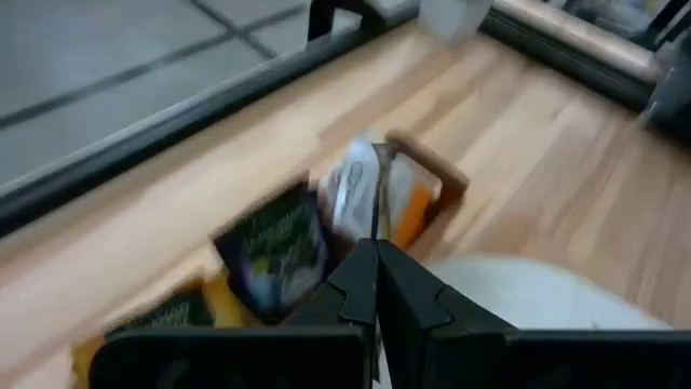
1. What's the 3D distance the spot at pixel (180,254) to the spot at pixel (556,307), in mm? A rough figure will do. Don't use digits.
Two hundred eighty-two millimetres
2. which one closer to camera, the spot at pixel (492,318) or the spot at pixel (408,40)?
The spot at pixel (492,318)
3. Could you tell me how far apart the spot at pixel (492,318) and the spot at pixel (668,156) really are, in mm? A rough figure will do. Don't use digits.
Four hundred eighty-five millimetres
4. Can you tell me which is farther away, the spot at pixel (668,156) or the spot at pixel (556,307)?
The spot at pixel (668,156)
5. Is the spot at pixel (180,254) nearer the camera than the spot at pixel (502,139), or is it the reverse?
The spot at pixel (180,254)
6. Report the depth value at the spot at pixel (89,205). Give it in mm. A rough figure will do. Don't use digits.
Two hundred sixty-three millimetres
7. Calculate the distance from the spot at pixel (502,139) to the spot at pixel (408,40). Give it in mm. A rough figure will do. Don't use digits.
One hundred ninety-six millimetres
